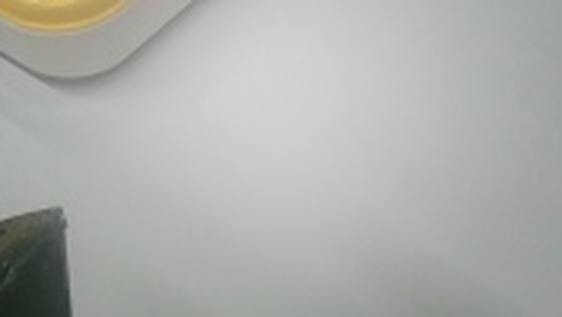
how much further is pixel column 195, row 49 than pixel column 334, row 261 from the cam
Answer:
0.047m
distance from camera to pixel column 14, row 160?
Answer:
0.208m
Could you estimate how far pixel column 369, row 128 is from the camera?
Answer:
0.222m
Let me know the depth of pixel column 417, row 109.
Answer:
0.227m
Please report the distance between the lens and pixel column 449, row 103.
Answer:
0.229m
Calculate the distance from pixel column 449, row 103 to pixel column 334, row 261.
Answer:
0.072m
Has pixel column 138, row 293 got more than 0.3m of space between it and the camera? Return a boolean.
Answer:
False
